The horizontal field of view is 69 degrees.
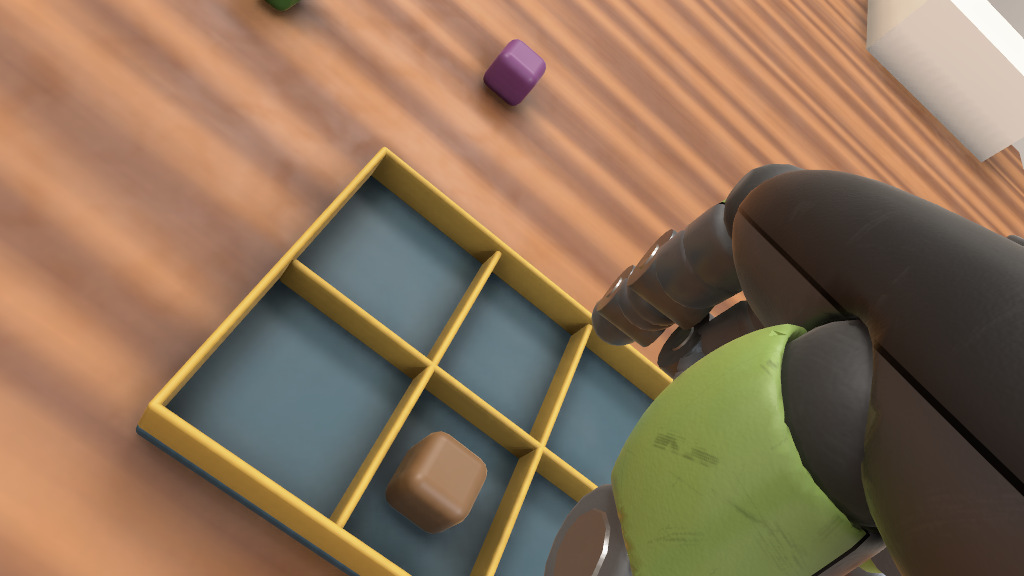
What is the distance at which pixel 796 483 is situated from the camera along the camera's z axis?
0.270 ft

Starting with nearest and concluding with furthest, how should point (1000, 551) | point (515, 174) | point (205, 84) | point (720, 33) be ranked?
point (1000, 551)
point (205, 84)
point (515, 174)
point (720, 33)

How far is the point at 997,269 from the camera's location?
78 mm

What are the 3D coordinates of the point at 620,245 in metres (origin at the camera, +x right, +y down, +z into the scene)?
(0.061, -0.024, 0.418)

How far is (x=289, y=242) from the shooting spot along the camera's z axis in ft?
0.979

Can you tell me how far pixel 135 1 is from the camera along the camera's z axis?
313mm

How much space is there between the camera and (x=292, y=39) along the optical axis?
353mm

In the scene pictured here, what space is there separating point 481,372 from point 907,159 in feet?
2.031

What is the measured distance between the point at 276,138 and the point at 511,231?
12.0cm

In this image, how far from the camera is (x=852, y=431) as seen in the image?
80mm

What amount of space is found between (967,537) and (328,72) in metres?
0.343

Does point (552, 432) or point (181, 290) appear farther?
point (552, 432)

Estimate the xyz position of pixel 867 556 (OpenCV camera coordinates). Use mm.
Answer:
(41, 31, 87)

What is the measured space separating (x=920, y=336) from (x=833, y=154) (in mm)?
633

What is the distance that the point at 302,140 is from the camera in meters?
0.327

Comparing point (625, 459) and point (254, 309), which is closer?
point (625, 459)

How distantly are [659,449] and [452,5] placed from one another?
1.300 ft

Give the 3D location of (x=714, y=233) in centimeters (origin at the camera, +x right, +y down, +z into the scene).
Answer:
(3.9, -1.0, 14.3)

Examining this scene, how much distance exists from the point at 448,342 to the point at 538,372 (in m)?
0.056

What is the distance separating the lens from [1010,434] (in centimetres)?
6.2

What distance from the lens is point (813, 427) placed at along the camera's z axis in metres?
0.082

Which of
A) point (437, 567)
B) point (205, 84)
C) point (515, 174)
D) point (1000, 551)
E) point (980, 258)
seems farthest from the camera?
point (515, 174)

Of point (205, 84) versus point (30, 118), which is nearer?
point (30, 118)
